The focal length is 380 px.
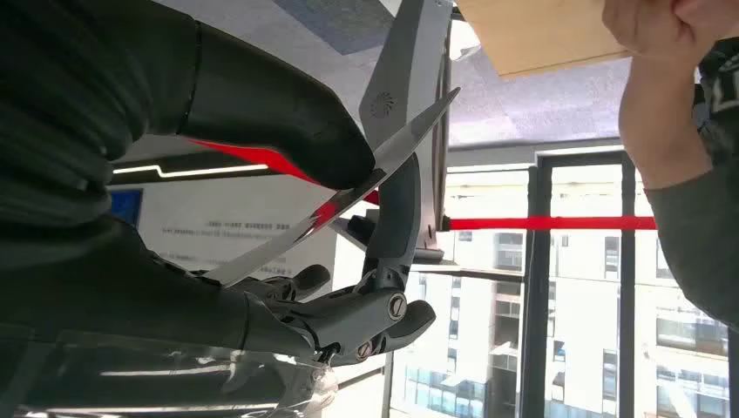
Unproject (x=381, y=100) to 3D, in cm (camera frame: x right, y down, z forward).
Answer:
(4.4, -38.6, 127.4)

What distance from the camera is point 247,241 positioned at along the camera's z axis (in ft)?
12.559

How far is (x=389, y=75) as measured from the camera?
1.259m

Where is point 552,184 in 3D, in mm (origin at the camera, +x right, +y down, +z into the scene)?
(1666, -271, 3372)

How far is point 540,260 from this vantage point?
329.8 centimetres

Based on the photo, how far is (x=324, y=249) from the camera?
10.456 ft

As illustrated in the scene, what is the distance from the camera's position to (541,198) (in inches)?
131.67

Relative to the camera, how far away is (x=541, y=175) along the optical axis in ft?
11.074

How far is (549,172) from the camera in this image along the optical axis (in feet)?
11.010

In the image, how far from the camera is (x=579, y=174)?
3.275 m

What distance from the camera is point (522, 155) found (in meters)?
3.279
